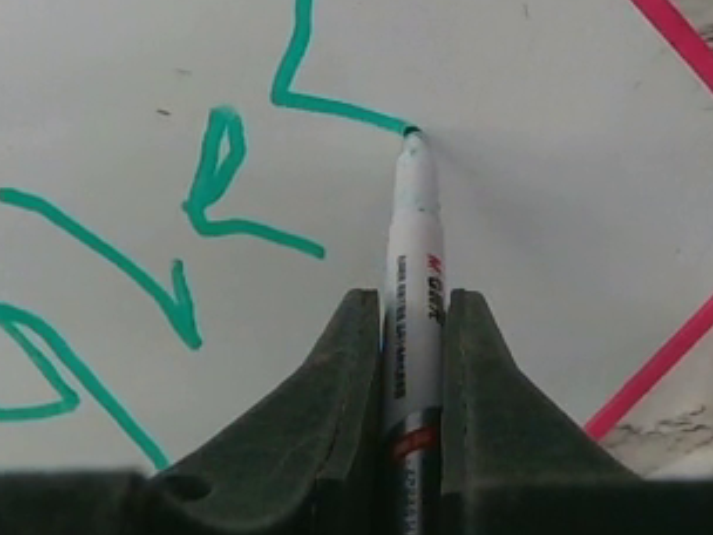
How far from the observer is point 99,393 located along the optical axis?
8.18 inches

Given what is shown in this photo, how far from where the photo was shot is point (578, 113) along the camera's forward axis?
0.628 ft

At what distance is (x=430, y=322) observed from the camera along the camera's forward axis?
0.130m

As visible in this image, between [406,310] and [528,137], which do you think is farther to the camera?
[528,137]

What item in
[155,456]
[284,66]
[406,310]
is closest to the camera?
[406,310]

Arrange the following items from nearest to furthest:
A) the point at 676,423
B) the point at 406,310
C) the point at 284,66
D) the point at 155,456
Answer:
the point at 406,310
the point at 284,66
the point at 155,456
the point at 676,423

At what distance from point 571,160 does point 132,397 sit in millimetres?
108

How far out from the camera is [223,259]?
0.653 feet

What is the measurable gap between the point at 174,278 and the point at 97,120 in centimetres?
3.6

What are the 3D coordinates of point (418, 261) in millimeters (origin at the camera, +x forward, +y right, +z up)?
(148, 10, 1)

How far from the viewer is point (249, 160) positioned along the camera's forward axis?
19.2 centimetres

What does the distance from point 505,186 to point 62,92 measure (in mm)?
92

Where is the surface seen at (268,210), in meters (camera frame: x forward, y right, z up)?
(0.196, -0.018, 0.012)

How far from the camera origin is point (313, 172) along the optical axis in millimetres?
193

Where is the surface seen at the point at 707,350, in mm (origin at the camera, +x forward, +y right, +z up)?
(239, 93, -22)

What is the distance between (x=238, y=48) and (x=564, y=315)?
0.092 meters

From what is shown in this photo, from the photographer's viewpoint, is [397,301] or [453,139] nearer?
[397,301]

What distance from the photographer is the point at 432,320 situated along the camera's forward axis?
0.131 meters

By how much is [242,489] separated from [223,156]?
0.401ft

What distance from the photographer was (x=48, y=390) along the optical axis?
0.679ft

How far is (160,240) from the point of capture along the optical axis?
197mm

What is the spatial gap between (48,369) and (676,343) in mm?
142
